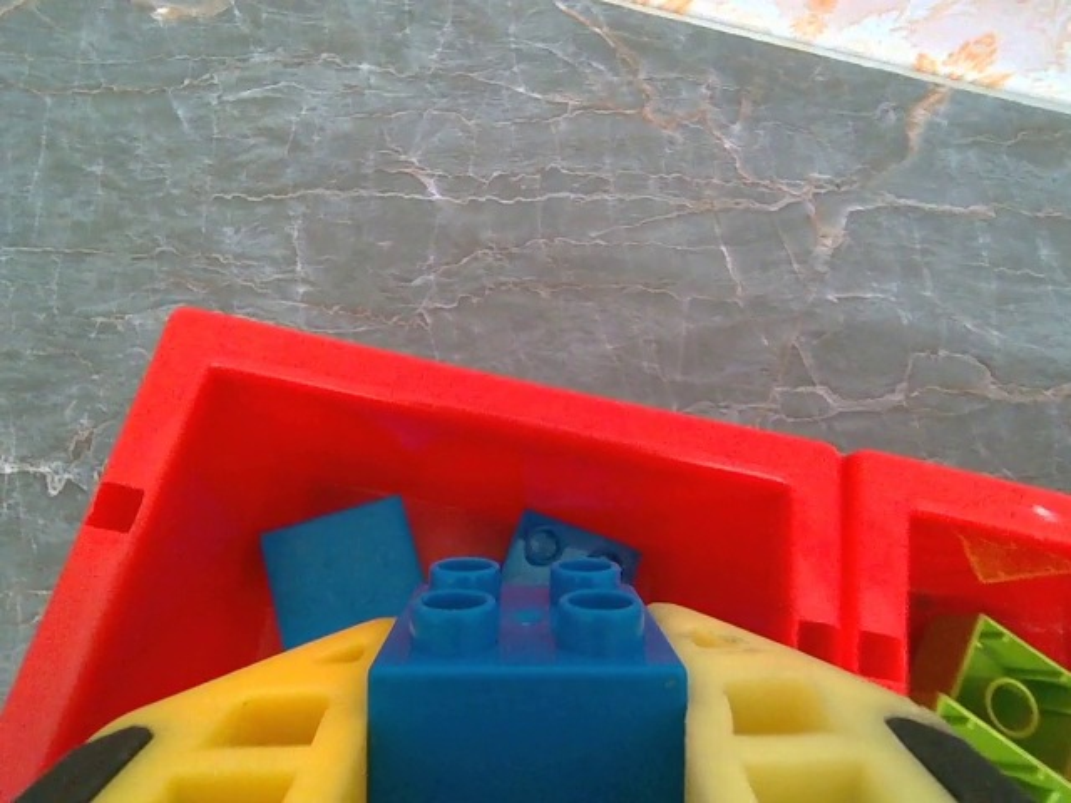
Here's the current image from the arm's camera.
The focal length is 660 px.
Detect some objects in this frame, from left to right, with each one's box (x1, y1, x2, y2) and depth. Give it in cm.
1. red plastic bin: [0, 309, 855, 801], 11.6 cm
2. red plastic bin: [842, 452, 1071, 691], 12.4 cm
3. green toy brick: [912, 616, 1071, 776], 16.2 cm

